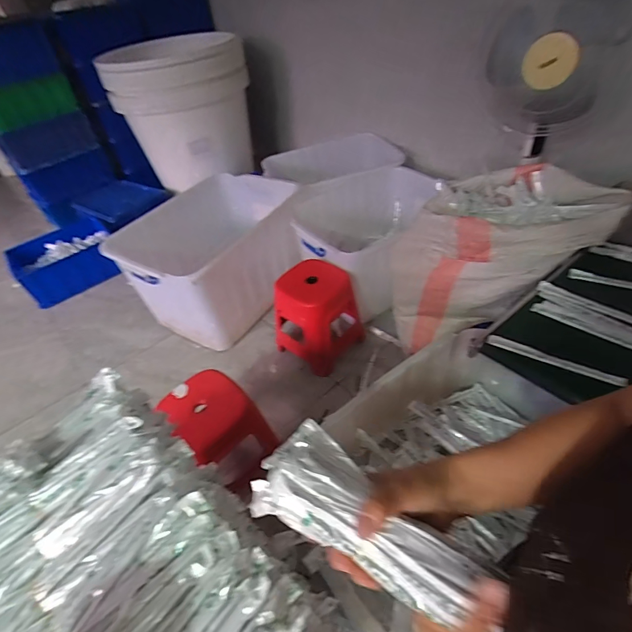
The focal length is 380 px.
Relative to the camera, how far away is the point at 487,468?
328 millimetres

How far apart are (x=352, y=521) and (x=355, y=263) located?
117.5 centimetres

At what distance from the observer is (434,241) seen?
3.694 feet

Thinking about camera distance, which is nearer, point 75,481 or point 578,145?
point 75,481

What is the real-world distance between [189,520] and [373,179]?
1.640 m

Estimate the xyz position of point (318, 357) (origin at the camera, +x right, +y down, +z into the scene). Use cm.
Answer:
(1.0, 16.4, 147.6)

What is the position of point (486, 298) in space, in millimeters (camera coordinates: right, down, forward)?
(528, -55, 1163)

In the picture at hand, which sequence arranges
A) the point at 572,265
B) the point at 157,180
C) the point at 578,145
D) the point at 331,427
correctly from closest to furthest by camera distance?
the point at 331,427 → the point at 572,265 → the point at 578,145 → the point at 157,180

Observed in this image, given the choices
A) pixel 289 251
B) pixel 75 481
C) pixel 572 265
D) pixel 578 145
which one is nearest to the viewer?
pixel 75 481

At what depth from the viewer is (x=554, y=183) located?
1053mm

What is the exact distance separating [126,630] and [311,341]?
3.609 feet

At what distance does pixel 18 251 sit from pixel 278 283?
160.5cm

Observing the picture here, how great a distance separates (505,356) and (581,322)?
0.743ft

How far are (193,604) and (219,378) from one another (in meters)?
0.800

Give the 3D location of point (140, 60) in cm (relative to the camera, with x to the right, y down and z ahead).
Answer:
(-88.4, -129.2, 189.7)

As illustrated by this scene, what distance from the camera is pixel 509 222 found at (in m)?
1.056

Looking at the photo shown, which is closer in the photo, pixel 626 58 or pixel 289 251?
pixel 626 58

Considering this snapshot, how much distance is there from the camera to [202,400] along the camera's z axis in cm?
111.9

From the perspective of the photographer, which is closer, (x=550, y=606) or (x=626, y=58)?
(x=550, y=606)

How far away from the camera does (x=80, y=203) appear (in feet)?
7.502

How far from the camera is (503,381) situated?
3.673ft

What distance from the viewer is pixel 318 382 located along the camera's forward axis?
4.894 ft

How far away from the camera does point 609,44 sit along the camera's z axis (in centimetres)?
101.0
